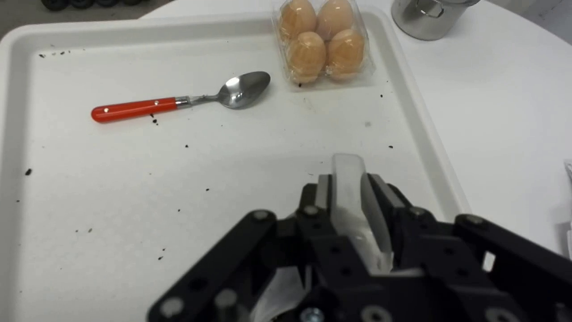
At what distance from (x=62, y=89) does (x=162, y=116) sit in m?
0.111

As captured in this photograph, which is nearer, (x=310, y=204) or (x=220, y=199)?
(x=310, y=204)

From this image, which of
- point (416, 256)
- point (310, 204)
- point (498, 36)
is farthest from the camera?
point (498, 36)

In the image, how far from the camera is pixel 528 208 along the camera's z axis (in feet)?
1.254

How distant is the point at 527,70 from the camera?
1.562ft

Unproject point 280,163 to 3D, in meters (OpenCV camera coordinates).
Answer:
(-0.005, 0.002, 0.355)

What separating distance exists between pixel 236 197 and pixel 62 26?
262 millimetres

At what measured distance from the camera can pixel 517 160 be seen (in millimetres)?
409

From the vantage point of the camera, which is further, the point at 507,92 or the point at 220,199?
the point at 507,92

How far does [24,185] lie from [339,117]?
1.084ft

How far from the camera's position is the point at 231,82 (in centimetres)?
37.2

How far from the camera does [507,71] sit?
18.45 inches

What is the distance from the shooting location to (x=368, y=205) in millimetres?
151

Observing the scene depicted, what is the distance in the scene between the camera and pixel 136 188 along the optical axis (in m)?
0.329

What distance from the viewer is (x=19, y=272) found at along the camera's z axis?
28.7cm

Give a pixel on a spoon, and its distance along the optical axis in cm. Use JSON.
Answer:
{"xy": [243, 89], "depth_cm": 36.9}

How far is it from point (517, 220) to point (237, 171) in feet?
1.052

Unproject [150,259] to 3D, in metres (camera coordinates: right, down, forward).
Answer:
(-0.126, 0.091, 0.305)
